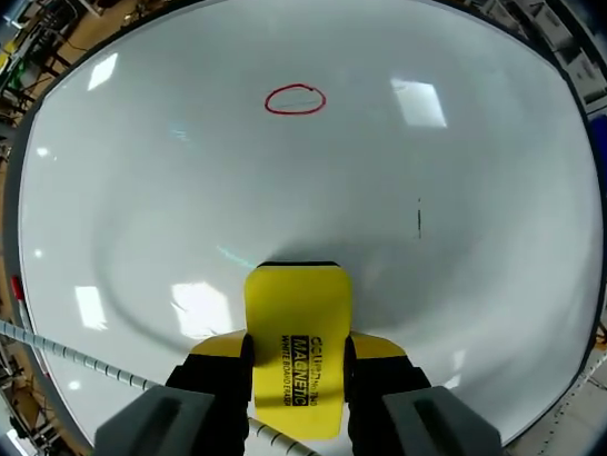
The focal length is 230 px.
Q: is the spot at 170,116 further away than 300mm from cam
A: no
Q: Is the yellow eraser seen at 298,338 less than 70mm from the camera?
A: no
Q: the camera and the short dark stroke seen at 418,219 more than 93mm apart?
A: yes
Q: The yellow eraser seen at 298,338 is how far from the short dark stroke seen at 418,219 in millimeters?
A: 95mm
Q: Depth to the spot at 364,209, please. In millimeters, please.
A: 128mm
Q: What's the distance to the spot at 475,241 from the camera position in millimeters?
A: 128mm
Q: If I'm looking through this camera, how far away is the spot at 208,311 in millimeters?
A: 127mm
